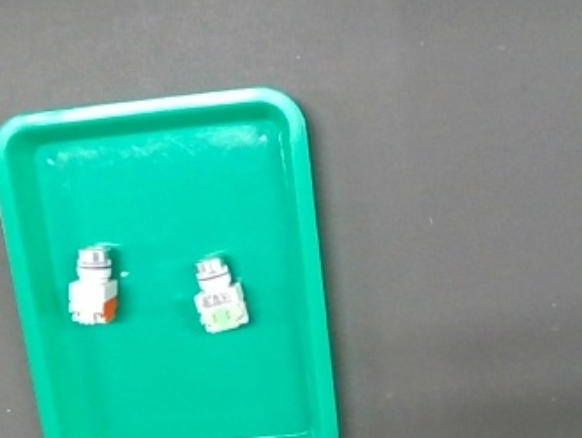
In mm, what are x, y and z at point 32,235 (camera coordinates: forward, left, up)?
(604, 223, -16)

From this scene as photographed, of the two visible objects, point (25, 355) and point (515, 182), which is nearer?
point (515, 182)

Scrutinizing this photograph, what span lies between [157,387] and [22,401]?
0.428ft

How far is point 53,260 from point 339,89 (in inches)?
11.51

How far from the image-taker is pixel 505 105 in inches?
22.67

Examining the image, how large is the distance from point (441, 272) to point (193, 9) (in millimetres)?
303

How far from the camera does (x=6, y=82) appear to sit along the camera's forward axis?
1.999 feet

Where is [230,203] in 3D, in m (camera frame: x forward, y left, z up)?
(0.602, 0.052, 0.011)

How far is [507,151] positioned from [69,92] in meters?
0.374

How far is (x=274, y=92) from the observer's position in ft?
1.855

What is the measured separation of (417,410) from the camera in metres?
0.602

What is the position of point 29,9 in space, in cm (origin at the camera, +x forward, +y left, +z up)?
(60.3, 21.7, 17.2)

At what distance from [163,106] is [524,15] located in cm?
30.4

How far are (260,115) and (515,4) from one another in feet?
0.744

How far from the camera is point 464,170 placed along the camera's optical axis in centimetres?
58.3

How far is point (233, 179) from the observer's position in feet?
1.967

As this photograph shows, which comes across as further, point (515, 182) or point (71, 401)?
point (71, 401)

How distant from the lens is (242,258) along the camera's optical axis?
60.4 cm

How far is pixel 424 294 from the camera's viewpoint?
23.36 inches

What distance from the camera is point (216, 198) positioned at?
1.975ft
